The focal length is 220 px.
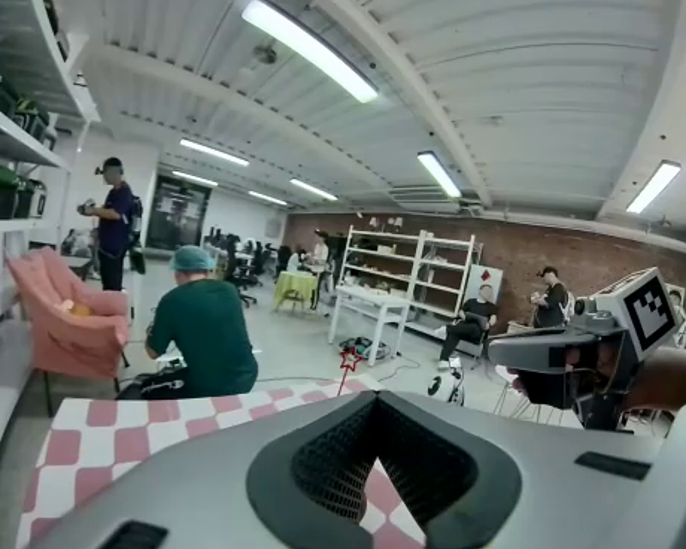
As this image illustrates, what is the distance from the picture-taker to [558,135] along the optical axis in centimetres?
147.3

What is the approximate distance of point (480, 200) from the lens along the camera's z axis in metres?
3.48

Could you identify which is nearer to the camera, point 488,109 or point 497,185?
point 488,109

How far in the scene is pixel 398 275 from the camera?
4729 millimetres

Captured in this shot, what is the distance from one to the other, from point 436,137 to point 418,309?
11.297 ft

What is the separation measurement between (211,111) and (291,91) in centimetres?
161.8

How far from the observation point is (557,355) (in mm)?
140

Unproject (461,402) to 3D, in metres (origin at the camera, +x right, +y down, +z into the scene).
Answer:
(0.917, 1.023, 1.483)

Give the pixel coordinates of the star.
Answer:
(346, 363)

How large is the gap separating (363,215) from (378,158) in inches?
80.35

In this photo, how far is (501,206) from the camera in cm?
356.0

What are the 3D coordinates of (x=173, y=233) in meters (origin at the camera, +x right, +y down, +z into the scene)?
(-4.256, -1.025, 5.047)

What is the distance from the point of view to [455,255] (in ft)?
13.47

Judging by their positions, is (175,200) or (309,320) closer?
(309,320)

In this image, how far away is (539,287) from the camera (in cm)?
302.1

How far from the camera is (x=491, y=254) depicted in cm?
365.7

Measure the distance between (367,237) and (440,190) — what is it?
2069 mm
